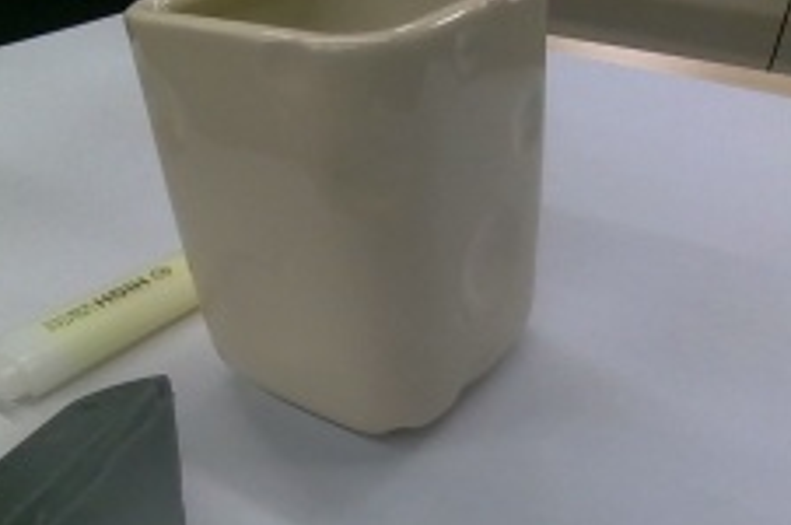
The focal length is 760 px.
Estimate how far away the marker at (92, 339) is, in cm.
24.5
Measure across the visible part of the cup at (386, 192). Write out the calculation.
Physical size ≈ 9.4 cm
Endpoints: (169, 192), (537, 192)
Apparent size = 537 - 169 = 368 px
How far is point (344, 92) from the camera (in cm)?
14.6
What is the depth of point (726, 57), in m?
1.395
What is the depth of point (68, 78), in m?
0.475
